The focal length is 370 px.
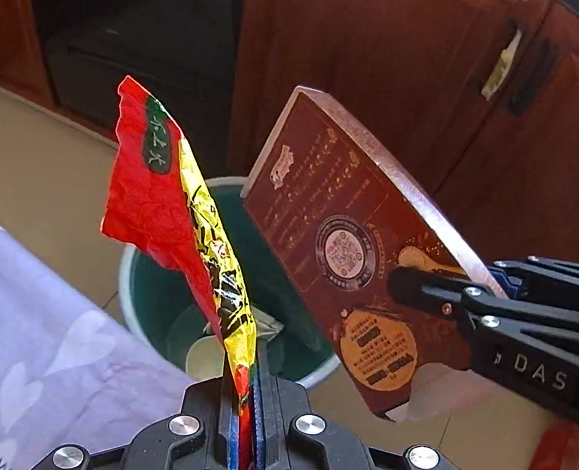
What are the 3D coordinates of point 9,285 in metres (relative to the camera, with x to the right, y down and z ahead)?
(-0.214, 0.036, 0.221)

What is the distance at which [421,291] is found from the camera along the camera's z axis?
16.1 cm

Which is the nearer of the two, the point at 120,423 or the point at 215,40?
the point at 120,423

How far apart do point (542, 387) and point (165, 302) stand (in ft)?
1.458

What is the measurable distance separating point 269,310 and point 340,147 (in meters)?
0.397

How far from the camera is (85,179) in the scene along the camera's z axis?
2.877 ft

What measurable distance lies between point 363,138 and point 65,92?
96.2 centimetres

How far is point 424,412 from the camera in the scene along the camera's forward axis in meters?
0.175

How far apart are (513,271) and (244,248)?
34.8cm

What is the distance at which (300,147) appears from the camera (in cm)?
21.8

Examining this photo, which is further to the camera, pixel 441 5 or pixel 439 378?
pixel 441 5

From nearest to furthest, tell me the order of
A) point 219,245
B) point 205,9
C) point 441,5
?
1. point 219,245
2. point 441,5
3. point 205,9

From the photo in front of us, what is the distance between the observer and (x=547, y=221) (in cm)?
46.7

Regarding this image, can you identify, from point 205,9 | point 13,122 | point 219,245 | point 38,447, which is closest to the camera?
point 219,245

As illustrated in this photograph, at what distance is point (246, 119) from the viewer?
2.035 ft

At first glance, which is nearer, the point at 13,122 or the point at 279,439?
the point at 279,439

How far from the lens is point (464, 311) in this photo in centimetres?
12.9

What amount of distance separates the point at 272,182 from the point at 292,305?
30.8 centimetres

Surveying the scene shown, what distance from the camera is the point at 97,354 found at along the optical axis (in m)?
0.213

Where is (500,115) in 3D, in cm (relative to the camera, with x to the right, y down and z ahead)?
(27.6, -15.7, 40.3)

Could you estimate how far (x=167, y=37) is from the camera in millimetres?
556

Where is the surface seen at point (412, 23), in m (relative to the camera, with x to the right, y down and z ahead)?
(0.158, -0.261, 0.382)

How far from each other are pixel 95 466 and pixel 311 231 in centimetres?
18.0
